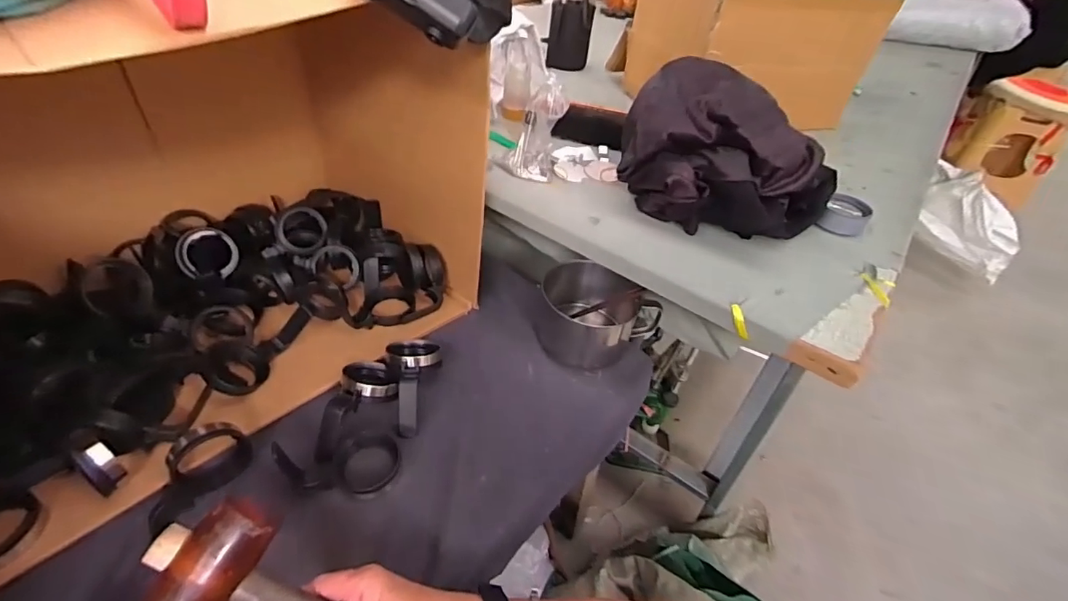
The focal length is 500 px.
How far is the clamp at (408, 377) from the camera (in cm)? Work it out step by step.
Edge pixels: (400, 341), (415, 435)
Real size ≈ 12.0 cm
Apparent size = sqrt((415 - 400)^2 + (435 - 341)^2) = 95 px
Depth = focal length * real size / apparent size = 500 * 12.0 / 95 = 63.2 cm
